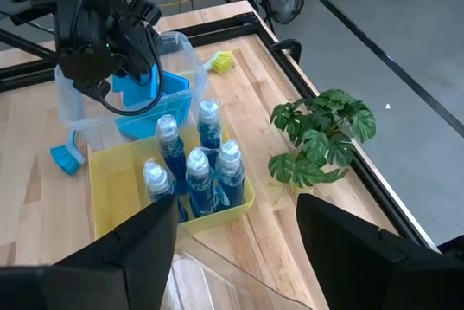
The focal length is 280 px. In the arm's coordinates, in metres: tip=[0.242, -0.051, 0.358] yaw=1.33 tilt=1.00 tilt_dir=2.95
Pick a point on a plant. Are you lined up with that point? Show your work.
Plant: pixel (337, 112)
Going straight down, the gripper lands: below the picture
Error right in the picture ≈ 0.178 m
Error up in the picture ≈ 0.298 m
Picture right, in the arm's axes = (cos(yaw), sin(yaw)) = (cos(1.33), sin(1.33)) = (0.238, 0.971)
Picture up, in the arm's axes = (-sin(yaw), cos(yaw)) = (-0.971, 0.238)
Move = error right · picture right + error up · picture up = 0.178 · (0.238, 0.971) + 0.298 · (-0.971, 0.238) = (-0.247, 0.244) m
New position = tip + move = (0.242, -0.051) + (-0.247, 0.244) = (-0.005, 0.193) m
Length of the move = √((-0.247)² + 0.244²) = 0.347 m
Lined up (within 0.02 m)? 0.347 ≥ 0.02, so no
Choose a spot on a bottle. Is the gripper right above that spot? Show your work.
Bottle: pixel (170, 142)
Going straight down, the gripper lands: below the picture
Error right in the picture ≈ -0.095 m
Error up in the picture ≈ 0.216 m
Picture right, in the arm's axes = (cos(yaw), sin(yaw)) = (cos(1.33), sin(1.33)) = (0.238, 0.971)
Picture up, in the arm's axes = (-sin(yaw), cos(yaw)) = (-0.971, 0.238)
Move = error right · picture right + error up · picture up = -0.095 · (0.238, 0.971) + 0.216 · (-0.971, 0.238) = (-0.232, -0.041) m
New position = tip + move = (0.242, -0.051) + (-0.232, -0.041) = (0.010, -0.092) m
Length of the move = √((-0.232)² + (-0.041)²) = 0.236 m
Lined up (within 0.02 m)? 0.236 ≥ 0.02, so no
